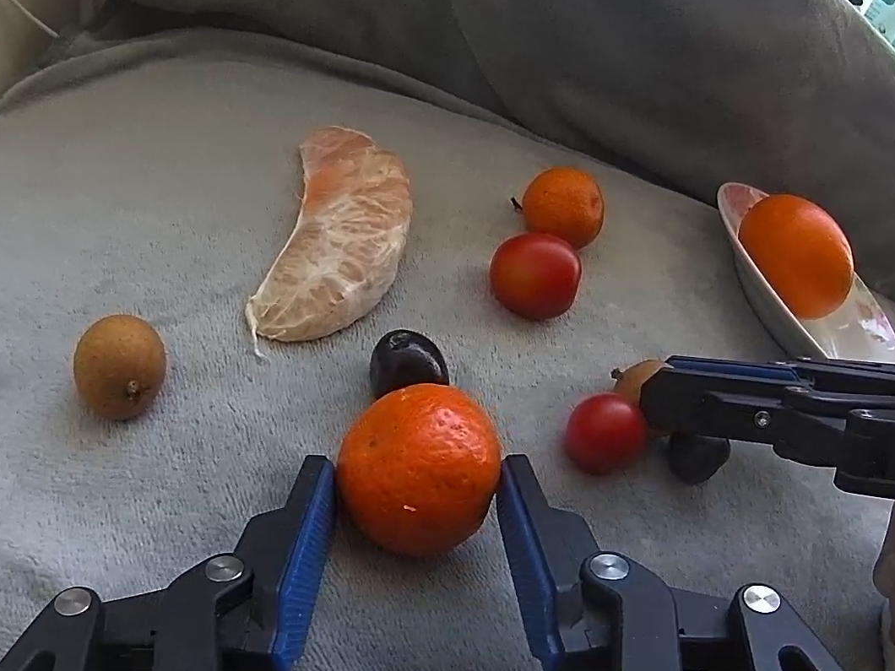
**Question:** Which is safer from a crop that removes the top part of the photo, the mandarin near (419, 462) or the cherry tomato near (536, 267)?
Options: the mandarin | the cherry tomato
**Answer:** the mandarin

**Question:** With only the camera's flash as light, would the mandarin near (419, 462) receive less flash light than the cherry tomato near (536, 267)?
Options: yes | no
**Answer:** no

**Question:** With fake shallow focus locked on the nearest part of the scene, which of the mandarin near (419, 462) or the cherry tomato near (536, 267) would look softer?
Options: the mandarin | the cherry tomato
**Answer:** the cherry tomato

